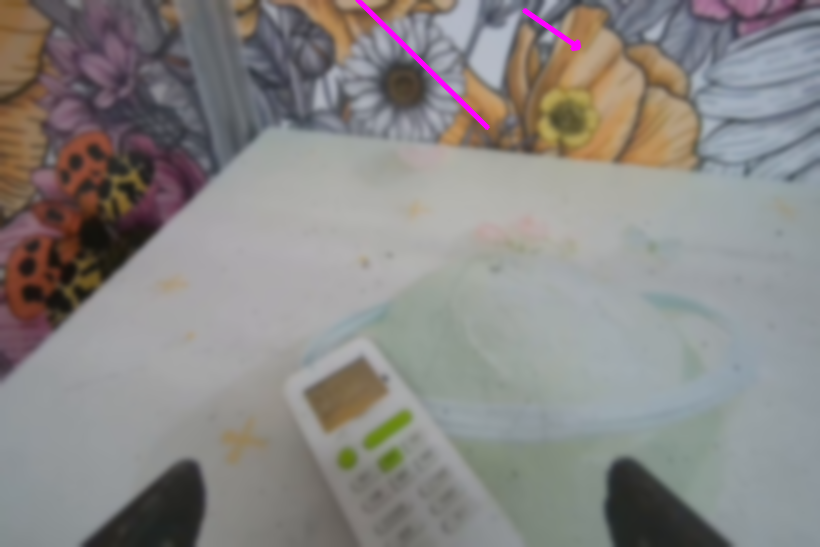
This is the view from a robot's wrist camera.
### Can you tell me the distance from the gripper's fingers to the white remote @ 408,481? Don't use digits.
Four inches.

